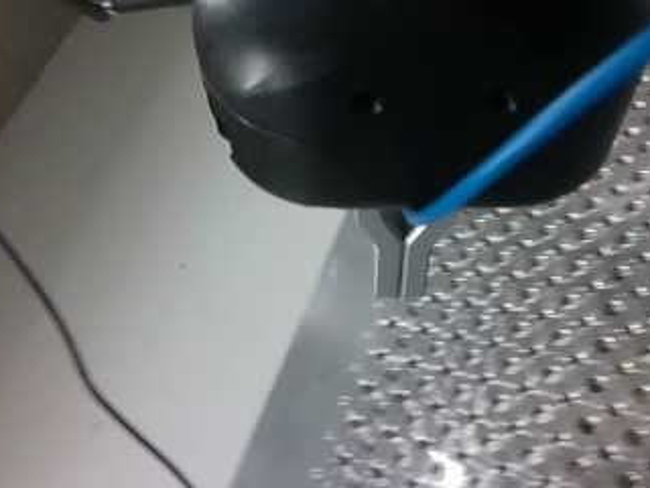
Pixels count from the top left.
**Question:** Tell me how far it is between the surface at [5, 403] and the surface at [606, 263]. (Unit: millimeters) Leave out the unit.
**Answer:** 1605

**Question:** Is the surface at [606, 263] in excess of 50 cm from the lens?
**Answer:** No.

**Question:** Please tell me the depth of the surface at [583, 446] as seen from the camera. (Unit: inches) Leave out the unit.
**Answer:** 10.6

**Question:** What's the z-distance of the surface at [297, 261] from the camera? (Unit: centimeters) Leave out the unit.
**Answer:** 133.5

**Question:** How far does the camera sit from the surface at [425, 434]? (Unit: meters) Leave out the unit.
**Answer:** 0.304

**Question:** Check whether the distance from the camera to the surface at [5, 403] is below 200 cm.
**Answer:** Yes.

